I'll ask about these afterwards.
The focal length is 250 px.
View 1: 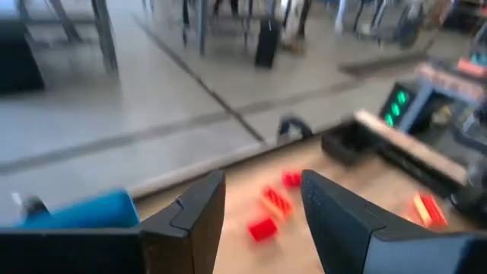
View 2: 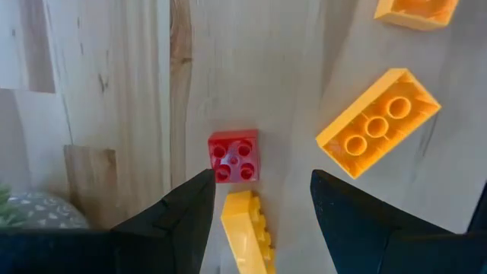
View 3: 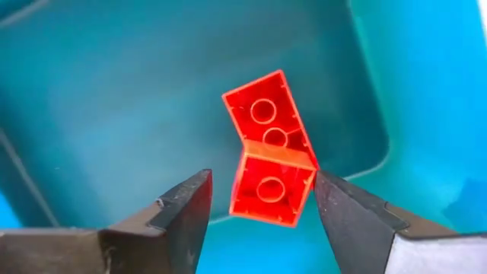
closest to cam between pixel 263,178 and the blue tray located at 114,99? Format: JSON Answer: {"estimate": "pixel 263,178"}
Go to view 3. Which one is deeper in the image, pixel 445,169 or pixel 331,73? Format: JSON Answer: {"estimate": "pixel 331,73"}
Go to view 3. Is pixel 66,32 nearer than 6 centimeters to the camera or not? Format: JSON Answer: {"estimate": false}
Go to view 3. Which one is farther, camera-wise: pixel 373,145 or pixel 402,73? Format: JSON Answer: {"estimate": "pixel 373,145"}
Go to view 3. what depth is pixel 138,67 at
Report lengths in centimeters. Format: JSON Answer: {"estimate_cm": 15}
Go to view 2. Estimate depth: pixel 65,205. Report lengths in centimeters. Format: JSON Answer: {"estimate_cm": 19}
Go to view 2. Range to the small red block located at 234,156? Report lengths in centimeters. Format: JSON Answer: {"estimate_cm": 16}
